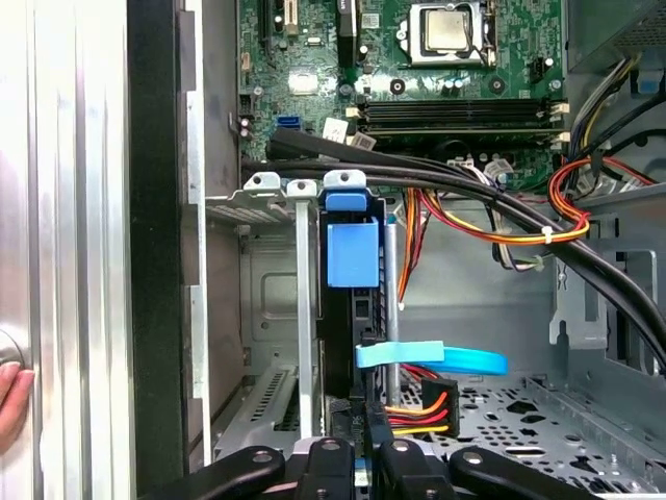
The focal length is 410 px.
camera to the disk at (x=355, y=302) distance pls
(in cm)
17.6 centimetres.
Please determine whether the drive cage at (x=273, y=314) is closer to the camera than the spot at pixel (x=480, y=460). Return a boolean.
False
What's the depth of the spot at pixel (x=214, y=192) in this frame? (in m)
0.255 metres.
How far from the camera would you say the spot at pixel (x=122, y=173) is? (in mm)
331 millimetres.
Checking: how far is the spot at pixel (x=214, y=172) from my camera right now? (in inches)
10.1 inches.
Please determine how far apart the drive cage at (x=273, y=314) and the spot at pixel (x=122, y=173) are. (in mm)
167 millimetres.
